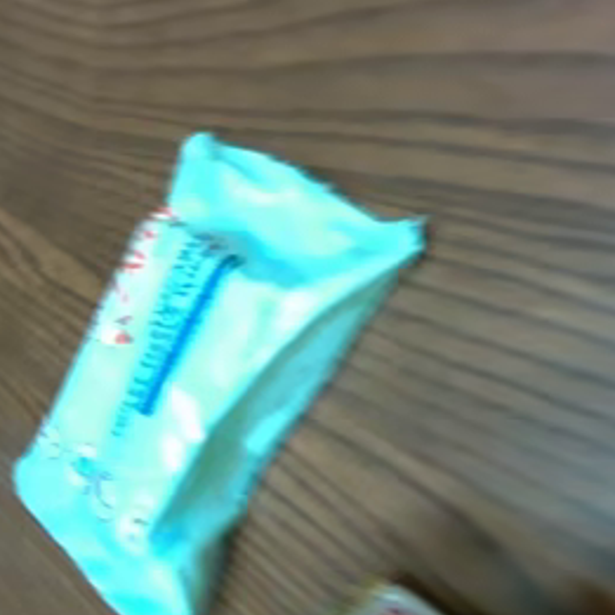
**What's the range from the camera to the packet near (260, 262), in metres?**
0.191

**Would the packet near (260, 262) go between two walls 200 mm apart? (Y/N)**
Y

